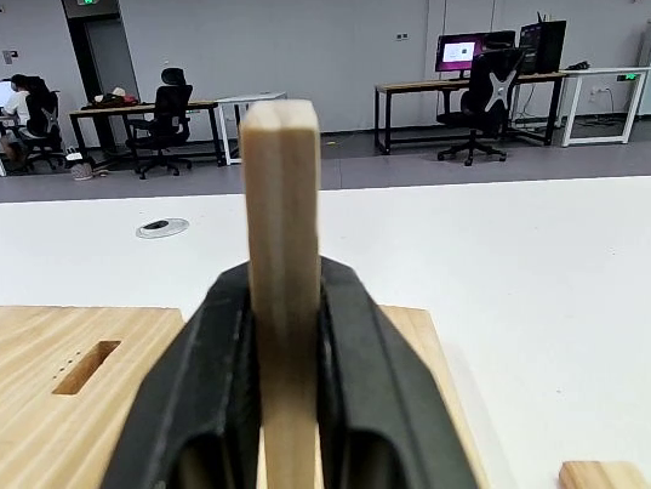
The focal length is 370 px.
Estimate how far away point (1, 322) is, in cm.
18.4
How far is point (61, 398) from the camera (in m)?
0.134
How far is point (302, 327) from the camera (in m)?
0.071
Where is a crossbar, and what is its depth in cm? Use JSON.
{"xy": [281, 211], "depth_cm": 6.6}
